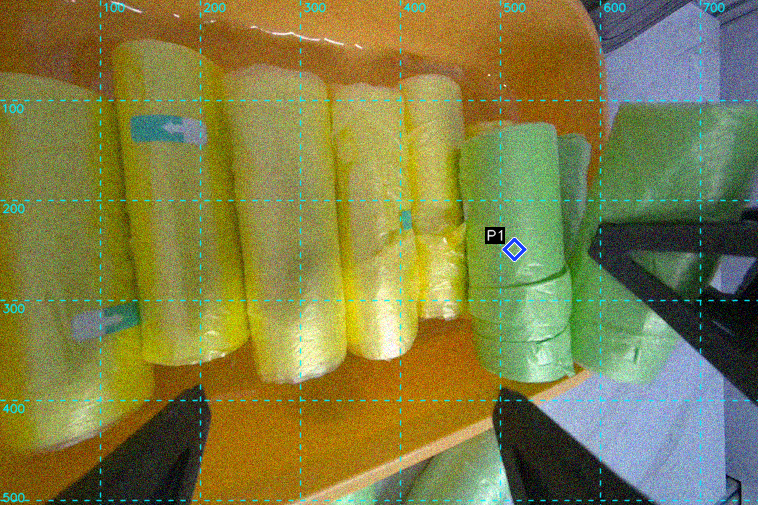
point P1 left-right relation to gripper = Right.
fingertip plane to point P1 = 2.4 in.
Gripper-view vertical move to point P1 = Up.
